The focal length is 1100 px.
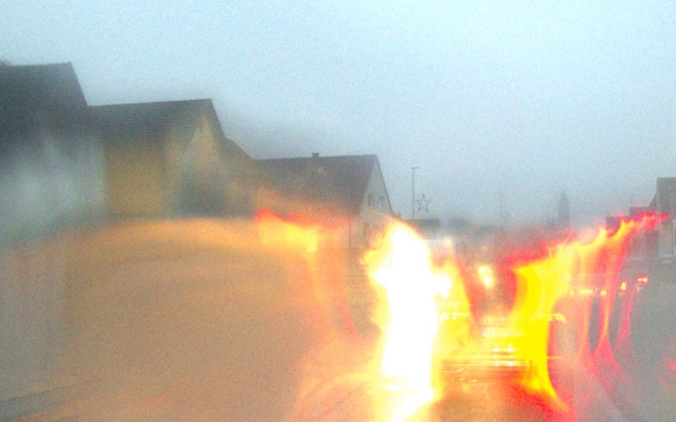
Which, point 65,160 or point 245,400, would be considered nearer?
point 245,400

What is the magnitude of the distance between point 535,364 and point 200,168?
201 ft

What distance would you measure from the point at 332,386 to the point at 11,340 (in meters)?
4.56

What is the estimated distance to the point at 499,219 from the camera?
42.8ft

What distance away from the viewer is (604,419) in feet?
38.6

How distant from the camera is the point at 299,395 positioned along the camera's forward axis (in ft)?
48.6

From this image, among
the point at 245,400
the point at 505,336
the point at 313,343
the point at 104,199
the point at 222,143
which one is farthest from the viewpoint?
the point at 222,143

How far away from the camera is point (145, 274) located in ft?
223

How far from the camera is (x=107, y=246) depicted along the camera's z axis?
63.6 m

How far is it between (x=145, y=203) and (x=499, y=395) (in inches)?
2248

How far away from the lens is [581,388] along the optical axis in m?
12.7

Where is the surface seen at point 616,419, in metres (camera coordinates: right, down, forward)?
(3.03, 2.17, 11.74)

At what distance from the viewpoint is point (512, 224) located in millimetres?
13039

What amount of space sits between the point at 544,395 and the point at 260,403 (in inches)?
147

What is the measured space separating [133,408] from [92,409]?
1034 mm

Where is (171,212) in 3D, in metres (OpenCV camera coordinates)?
(-10.01, 0.08, 68.45)

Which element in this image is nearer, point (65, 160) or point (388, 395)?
point (388, 395)

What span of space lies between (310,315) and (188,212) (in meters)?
41.8

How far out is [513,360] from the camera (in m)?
12.8

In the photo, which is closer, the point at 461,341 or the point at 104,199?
the point at 461,341

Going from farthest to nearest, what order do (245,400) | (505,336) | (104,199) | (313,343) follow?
(104,199) → (313,343) → (245,400) → (505,336)

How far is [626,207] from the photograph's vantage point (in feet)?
73.9

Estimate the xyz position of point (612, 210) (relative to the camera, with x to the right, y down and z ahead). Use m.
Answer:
(5.68, -0.02, 22.56)
